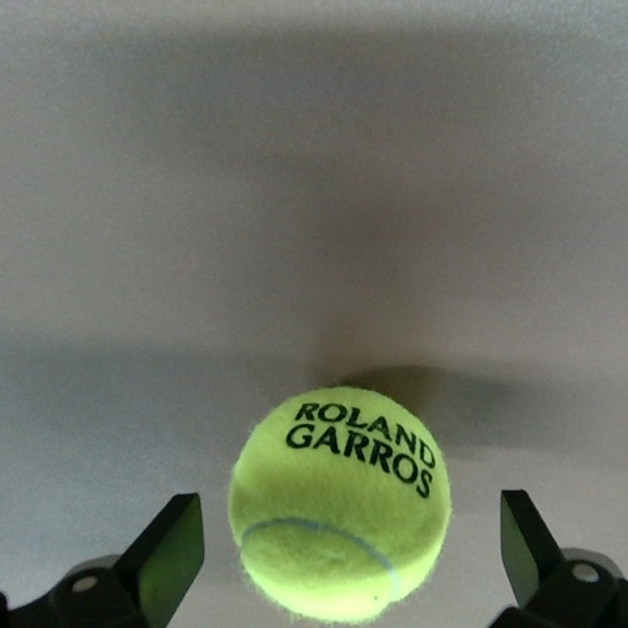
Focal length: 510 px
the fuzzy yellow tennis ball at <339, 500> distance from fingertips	4.0 centimeters.
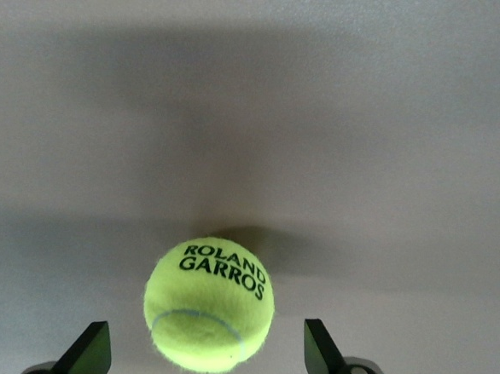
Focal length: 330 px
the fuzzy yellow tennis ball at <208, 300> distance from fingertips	2.7 centimeters.
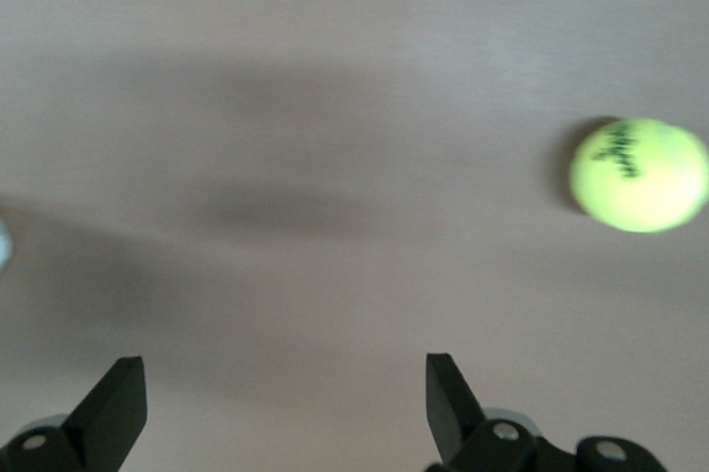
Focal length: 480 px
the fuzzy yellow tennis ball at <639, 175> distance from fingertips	22.7 centimeters.
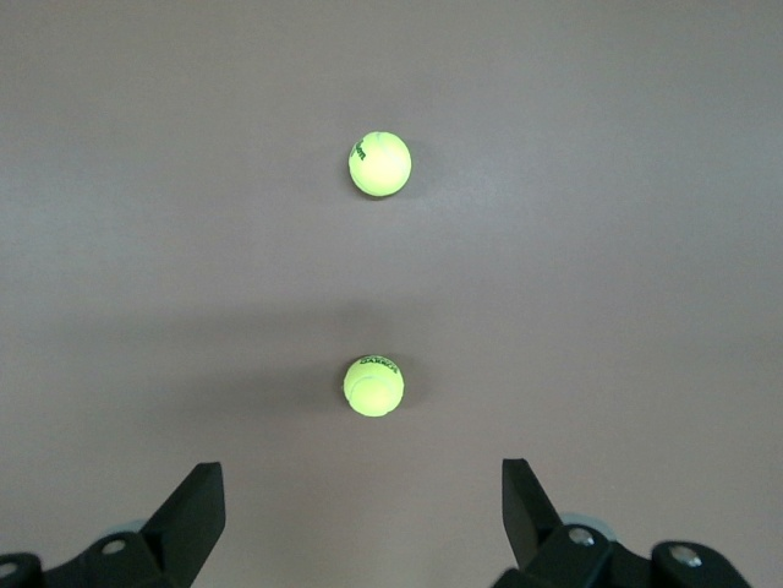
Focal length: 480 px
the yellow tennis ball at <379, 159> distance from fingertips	37.9 centimeters.
